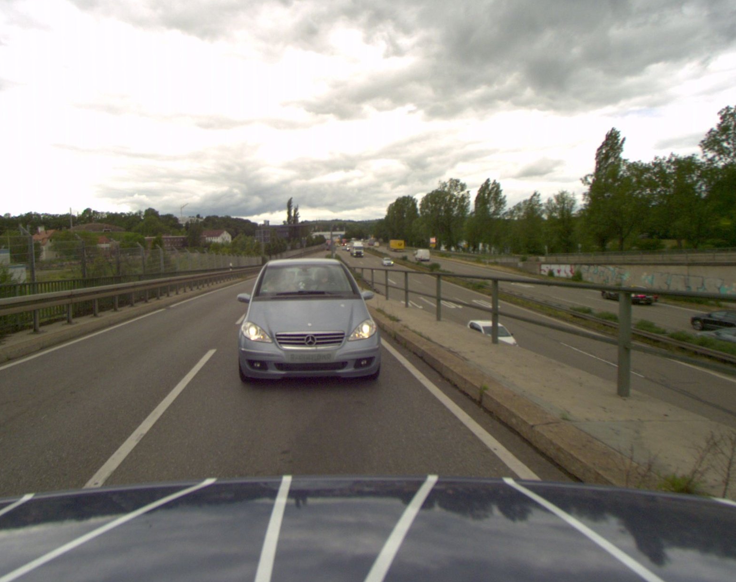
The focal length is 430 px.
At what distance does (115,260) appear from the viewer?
13398 millimetres

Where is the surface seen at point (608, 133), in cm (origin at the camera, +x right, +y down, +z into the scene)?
(3569, -2468, 7372)

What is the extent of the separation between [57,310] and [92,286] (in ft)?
11.1

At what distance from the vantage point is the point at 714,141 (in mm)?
53104

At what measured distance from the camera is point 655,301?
40.3 meters

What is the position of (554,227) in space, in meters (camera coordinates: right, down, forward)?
(32.48, -11.99, 86.76)

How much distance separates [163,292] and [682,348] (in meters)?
26.1

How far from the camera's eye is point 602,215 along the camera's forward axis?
2597 inches

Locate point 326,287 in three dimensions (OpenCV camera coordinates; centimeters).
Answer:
(-74, -6, 674)

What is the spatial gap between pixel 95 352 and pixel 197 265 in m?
19.0

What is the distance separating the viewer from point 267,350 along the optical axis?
4.91 metres

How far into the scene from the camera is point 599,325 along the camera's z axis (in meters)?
31.3

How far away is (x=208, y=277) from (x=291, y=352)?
20.9m

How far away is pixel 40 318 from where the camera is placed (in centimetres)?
899

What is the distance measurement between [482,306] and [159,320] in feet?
104

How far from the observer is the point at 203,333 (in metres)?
9.49

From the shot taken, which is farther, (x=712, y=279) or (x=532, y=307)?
(x=712, y=279)

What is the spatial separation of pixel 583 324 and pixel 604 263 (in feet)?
84.2

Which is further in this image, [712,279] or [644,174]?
[644,174]

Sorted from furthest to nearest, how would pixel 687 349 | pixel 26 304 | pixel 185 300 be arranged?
pixel 687 349
pixel 185 300
pixel 26 304

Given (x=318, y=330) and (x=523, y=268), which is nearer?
(x=318, y=330)

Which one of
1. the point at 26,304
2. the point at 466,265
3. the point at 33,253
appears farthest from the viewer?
the point at 466,265

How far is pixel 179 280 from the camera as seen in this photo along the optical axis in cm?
1793
